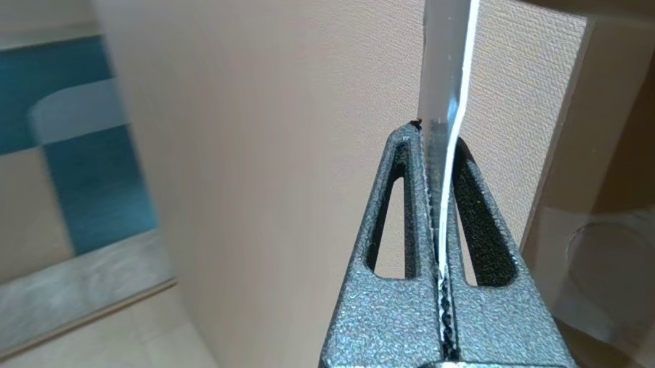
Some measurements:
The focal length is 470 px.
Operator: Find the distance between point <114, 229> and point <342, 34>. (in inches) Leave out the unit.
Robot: 58.2
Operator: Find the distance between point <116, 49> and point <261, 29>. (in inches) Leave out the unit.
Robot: 23.4
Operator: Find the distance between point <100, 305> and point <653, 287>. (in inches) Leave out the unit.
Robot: 54.3
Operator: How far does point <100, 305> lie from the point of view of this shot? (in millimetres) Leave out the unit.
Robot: 1300
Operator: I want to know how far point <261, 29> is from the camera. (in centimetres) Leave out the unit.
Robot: 33.2
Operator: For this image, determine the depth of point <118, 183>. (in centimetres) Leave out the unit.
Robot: 173.0
